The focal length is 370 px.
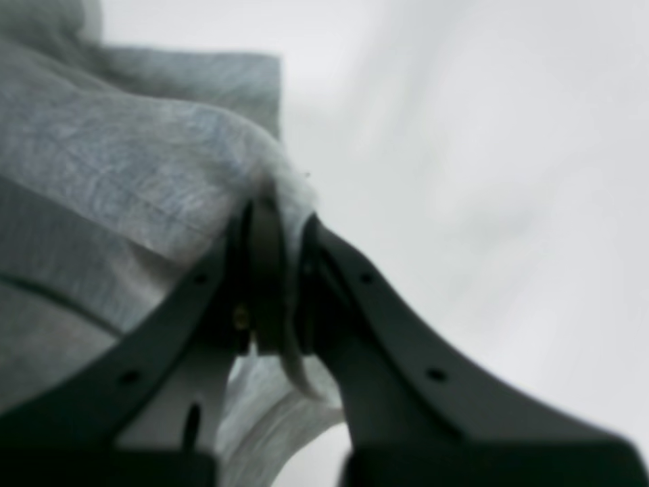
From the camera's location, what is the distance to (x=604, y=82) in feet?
0.82

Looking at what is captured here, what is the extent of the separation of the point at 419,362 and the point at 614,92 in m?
0.28

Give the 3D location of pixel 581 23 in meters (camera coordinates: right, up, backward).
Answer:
(0.159, 0.138, -0.248)

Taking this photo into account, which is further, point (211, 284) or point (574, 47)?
point (574, 47)

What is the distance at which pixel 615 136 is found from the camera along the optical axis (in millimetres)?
249

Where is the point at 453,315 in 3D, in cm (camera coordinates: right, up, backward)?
(7.4, -4.2, -22.5)

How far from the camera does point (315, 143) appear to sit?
21.5 cm

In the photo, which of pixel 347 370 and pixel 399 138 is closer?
pixel 347 370

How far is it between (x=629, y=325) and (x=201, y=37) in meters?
0.31

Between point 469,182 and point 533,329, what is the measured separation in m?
0.09

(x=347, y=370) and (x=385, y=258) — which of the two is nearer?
(x=347, y=370)

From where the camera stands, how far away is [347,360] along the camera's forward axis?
82 mm

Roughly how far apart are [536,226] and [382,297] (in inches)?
7.72

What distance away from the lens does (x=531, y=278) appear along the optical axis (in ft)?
0.77

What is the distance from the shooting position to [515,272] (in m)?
0.23

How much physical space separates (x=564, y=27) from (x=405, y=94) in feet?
0.37

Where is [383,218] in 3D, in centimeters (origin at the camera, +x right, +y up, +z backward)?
(3.3, 1.5, -22.1)

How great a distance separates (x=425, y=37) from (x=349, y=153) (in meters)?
0.09

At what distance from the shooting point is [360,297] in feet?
0.26

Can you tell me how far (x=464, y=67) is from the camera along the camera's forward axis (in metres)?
0.23

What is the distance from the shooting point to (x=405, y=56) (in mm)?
226
